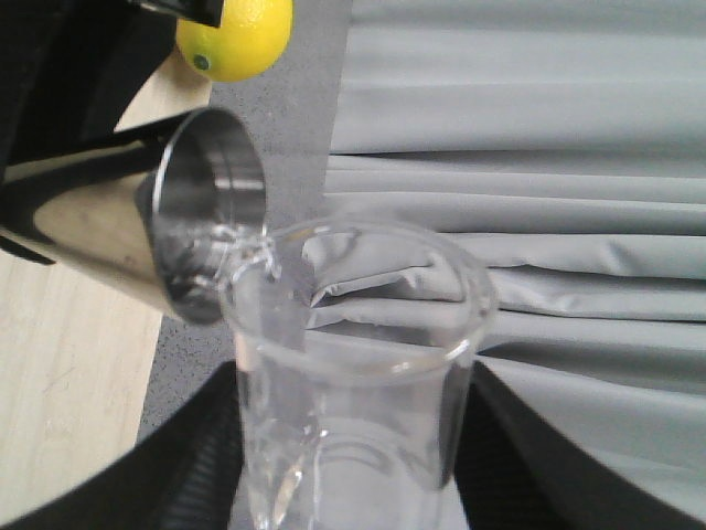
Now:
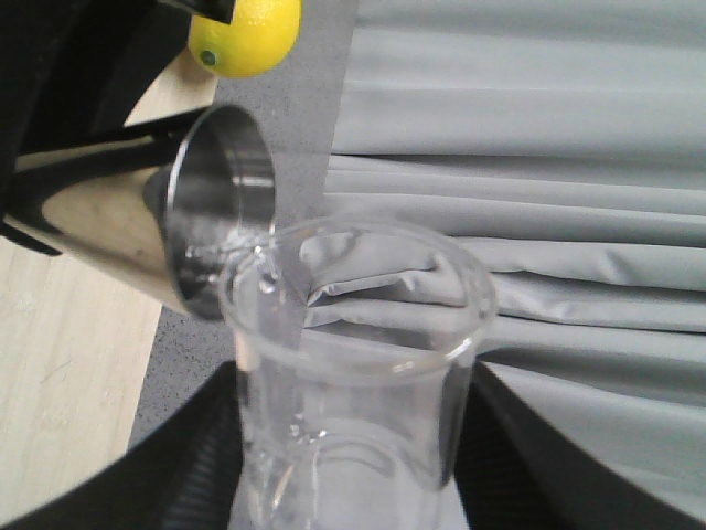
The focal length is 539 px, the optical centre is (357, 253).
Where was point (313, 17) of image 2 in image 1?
[308, 17]
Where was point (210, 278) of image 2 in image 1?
[202, 282]
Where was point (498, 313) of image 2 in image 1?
[500, 308]
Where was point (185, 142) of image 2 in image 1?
[169, 148]
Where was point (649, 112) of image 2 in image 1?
[648, 101]
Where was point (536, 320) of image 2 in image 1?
[540, 314]
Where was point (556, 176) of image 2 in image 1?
[556, 168]
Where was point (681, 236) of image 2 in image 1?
[683, 226]
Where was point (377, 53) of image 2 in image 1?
[374, 51]
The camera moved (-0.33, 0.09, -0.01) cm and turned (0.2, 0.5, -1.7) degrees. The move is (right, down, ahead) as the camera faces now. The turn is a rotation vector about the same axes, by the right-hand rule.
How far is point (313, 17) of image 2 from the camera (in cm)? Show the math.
Same point in image 1: (308, 17)
Lens distortion: small
Corrected for the turn = (308, 17) rotated by (-0.2, -0.5, 1.7) degrees = (310, 18)
Shift in x = 310 - 313 = -3 px, too small to triangulate
Depth by eye ≈ 58.8 cm
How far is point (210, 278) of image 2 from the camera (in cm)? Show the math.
Same point in image 1: (202, 282)
Lens distortion: small
Corrected for the turn = (202, 282) rotated by (-0.2, -0.5, 1.7) degrees = (196, 279)
Shift in x = 196 - 210 = -14 px
Pixels from centre = 196 - 357 = -161 px
Depth = (focal length × move right - pixels from centre × move ahead) / shift = (539 × (-0.33) - (-161) × (-0.01)) / (-14) = (-177.87 - 1.61) / (-14) = -179.48 / (-14) = 12.8 cm
